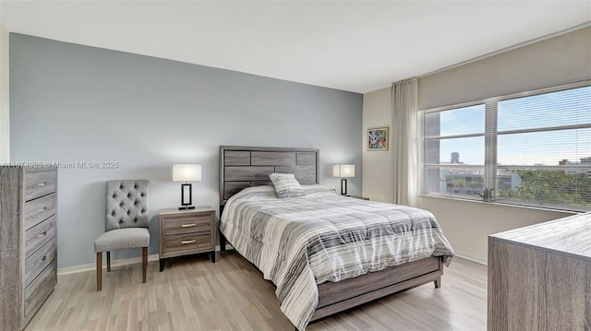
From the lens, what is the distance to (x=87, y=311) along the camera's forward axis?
229 cm

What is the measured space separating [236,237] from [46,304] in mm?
1767

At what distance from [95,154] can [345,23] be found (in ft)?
10.6

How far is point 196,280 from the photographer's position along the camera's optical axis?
9.54ft

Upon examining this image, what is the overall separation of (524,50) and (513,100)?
567 mm

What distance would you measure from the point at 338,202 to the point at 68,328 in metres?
2.77

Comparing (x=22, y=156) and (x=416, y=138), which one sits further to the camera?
(x=416, y=138)

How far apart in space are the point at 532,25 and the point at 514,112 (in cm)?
102

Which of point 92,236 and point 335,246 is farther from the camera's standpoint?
point 92,236

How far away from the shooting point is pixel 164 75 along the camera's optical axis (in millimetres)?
3559

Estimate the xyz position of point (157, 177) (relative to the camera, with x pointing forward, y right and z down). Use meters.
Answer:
(3.55, -1.84, 0.16)

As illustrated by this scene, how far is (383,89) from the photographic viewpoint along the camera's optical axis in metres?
4.90

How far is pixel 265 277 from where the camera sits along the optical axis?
2346mm

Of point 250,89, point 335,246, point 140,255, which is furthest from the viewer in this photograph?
point 250,89

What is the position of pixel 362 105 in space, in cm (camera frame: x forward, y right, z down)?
(536, 135, -121)

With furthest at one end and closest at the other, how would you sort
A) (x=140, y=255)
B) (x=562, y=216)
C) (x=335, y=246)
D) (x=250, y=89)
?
(x=250, y=89) > (x=140, y=255) > (x=562, y=216) > (x=335, y=246)

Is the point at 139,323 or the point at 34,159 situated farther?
the point at 34,159

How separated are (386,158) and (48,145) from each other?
480 cm

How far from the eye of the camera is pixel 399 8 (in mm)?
2379

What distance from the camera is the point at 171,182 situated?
364cm

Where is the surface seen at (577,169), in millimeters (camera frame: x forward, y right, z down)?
(2793, 2954, 39)

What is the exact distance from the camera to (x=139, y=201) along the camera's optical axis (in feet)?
10.8

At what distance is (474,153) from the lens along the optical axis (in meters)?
3.70
